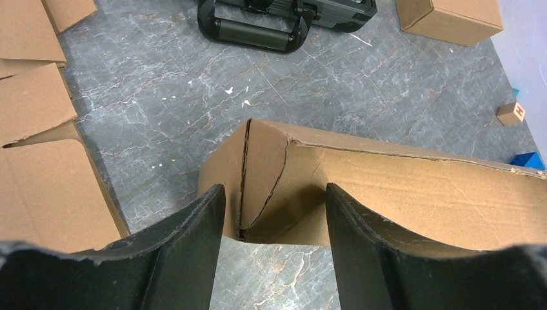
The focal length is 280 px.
The distance between the lens and pixel (63, 236) is 0.233 m.
Out of pixel (49, 107) and pixel (481, 235), closest to the camera is pixel (481, 235).
Ranking pixel (375, 28) and pixel (313, 288) by depth, the farther comes out as pixel (375, 28).
The vector from pixel (63, 236) to pixel (257, 277) has a length of 0.187 m.
The nearer to the camera, of pixel (515, 30) and pixel (257, 277), is pixel (257, 277).
The vector from pixel (313, 288) to pixel (515, 30) has a length of 0.671 m.
The actual distance between pixel (375, 28) and pixel (49, 107) is close to 0.452 m.
